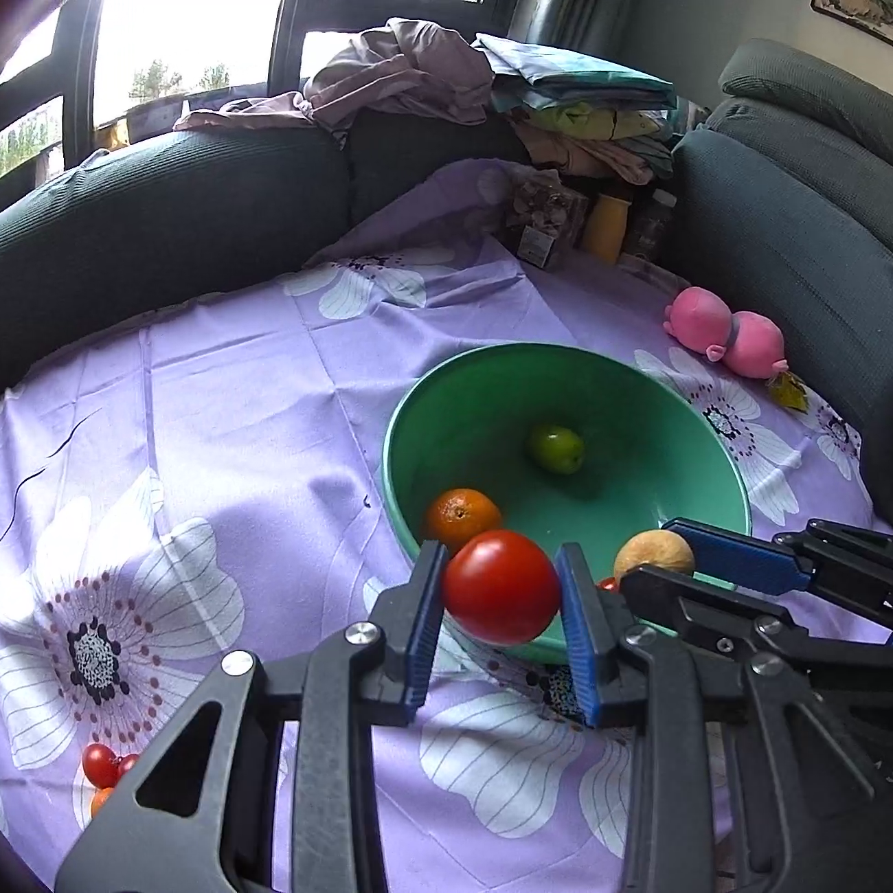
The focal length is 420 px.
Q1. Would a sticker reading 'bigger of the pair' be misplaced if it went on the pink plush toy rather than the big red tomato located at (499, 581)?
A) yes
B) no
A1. B

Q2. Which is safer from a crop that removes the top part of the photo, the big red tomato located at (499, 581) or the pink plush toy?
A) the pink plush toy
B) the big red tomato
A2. B

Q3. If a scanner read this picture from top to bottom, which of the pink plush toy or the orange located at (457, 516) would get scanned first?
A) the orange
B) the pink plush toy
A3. B

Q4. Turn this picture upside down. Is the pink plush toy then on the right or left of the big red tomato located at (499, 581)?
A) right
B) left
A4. B

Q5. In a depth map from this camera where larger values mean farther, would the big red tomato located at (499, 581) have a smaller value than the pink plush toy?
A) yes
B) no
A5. A

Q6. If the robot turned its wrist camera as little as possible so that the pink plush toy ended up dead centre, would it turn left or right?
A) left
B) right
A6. B

